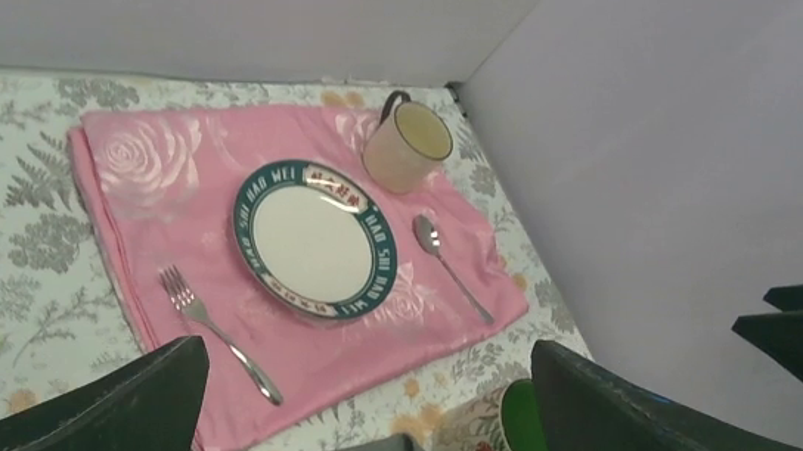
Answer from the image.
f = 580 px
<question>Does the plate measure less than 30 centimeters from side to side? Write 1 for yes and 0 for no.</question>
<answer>1</answer>
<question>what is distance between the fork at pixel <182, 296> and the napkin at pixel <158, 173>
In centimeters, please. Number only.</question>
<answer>13.5</answer>
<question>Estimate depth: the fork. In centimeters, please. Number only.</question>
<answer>54.0</answer>
